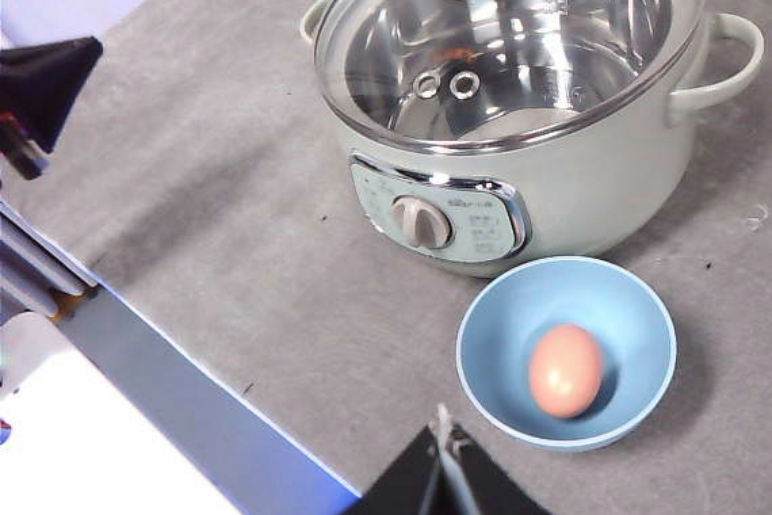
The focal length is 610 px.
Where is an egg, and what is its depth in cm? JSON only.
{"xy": [568, 370], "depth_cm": 35.2}
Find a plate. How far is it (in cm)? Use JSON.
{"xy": [496, 385], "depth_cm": 37.4}
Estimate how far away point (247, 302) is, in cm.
48.4
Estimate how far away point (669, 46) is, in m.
0.33
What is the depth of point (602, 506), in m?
0.35
